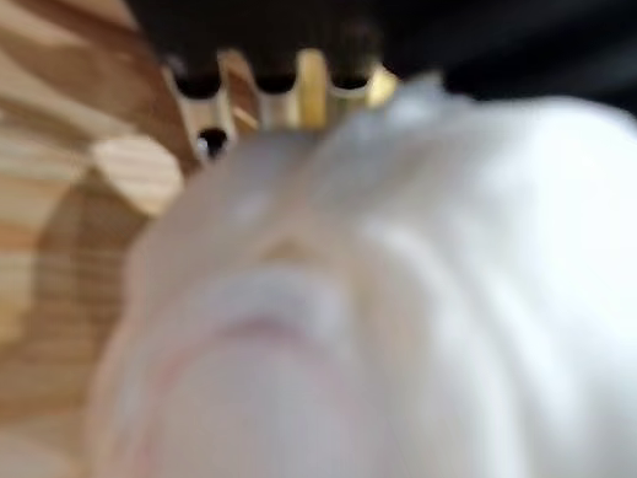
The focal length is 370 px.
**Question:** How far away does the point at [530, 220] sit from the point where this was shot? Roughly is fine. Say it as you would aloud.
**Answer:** sixty-seven millimetres

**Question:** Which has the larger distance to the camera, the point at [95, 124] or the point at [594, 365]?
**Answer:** the point at [95, 124]

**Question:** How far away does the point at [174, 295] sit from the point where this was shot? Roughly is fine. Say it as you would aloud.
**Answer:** seventy-two millimetres

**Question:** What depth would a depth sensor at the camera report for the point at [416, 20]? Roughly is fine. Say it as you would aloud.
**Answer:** fifty-nine millimetres

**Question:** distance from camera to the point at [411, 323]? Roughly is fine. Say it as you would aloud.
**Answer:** sixty-one millimetres

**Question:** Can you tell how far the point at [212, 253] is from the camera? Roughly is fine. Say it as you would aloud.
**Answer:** seventy-four millimetres

